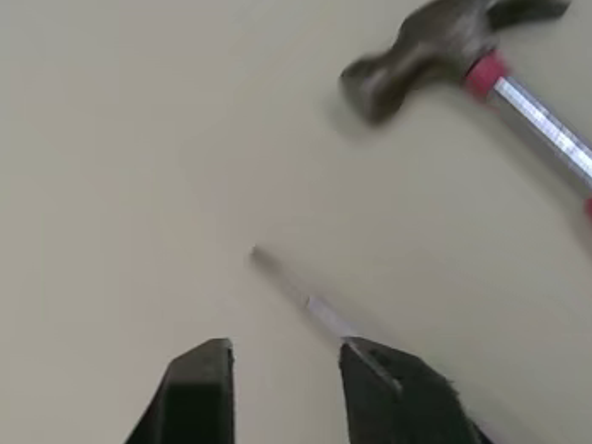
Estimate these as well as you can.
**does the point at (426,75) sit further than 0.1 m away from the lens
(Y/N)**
Y.

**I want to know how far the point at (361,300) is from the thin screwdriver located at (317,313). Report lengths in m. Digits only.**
0.014

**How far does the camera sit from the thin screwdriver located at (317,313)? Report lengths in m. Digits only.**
0.204

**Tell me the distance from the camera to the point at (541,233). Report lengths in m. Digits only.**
0.209

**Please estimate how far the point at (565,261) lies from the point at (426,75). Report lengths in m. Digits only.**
0.071

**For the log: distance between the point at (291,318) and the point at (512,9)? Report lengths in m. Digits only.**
0.117

